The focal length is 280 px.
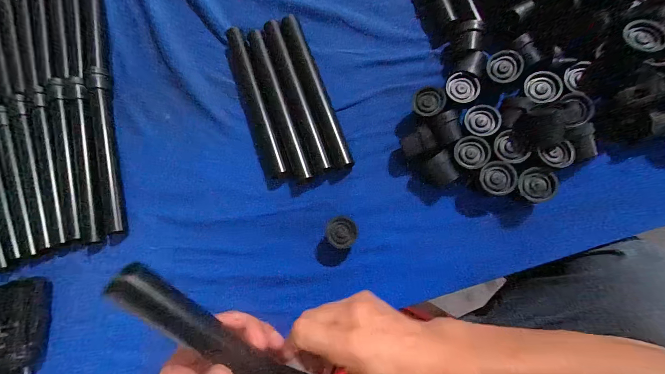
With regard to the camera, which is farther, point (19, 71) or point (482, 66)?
point (19, 71)

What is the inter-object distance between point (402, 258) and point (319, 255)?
0.324 ft

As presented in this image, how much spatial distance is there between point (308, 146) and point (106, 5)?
41.7 cm

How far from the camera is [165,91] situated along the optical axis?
413 mm

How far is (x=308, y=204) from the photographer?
0.348 m

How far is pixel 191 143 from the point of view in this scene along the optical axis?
394mm

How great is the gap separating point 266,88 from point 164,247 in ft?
0.830

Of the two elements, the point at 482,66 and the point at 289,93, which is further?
the point at 289,93

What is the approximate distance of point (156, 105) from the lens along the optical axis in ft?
1.350

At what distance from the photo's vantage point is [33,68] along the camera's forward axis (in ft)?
1.455

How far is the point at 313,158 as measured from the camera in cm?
34.4

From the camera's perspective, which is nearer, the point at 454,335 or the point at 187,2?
the point at 454,335

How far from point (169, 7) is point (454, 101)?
1.446 feet

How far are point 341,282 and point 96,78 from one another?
45.4 centimetres

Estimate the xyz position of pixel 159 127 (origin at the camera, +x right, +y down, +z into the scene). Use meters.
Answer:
(-0.248, -0.085, 0.405)

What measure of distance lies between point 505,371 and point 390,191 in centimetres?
19.3

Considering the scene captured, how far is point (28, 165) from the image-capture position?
41.4cm

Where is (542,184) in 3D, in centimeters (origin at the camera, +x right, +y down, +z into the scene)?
(20.5, -0.3, 27.5)

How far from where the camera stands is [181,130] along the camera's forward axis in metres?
0.399

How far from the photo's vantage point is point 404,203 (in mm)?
330

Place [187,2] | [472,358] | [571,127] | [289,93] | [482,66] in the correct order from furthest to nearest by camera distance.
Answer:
[187,2] > [289,93] > [482,66] > [571,127] > [472,358]

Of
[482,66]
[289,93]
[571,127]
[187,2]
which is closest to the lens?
[571,127]

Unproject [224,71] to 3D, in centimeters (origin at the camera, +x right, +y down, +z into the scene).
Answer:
(-15.4, -16.4, 39.9)
